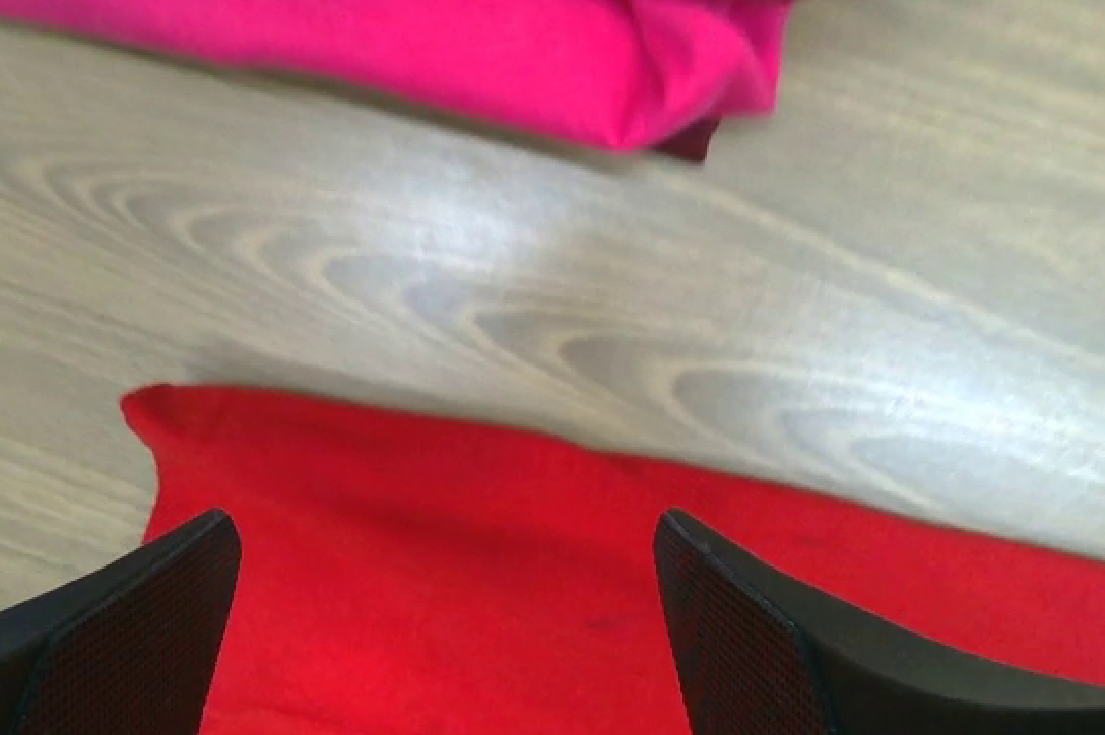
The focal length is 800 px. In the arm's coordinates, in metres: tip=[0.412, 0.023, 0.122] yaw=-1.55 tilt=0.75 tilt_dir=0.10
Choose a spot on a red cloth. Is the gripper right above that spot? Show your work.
Red cloth: pixel (443, 721)
Going straight down, the gripper lands at: (480, 447)
Offset right in the image ≈ -0.013 m
Offset up in the image ≈ -0.092 m
Image right, in the arm's axes = (cos(yaw), sin(yaw)) = (cos(-1.55), sin(-1.55)) = (0.021, -1.000)
Image up, in the arm's axes = (-sin(yaw), cos(yaw)) = (1.000, 0.021)
Move = offset right × image right + offset up × image up = -0.013 × (0.021, -1.000) + (-0.092) × (1.000, 0.021) = (-0.092, 0.011) m
New position = tip + move = (0.412, 0.023) + (-0.092, 0.011) = (0.320, 0.034) m
Length of the move = √((-0.092)² + 0.011²) = 0.093 m
Lined up (within 0.02 m)? 0.093 ≥ 0.02, so no
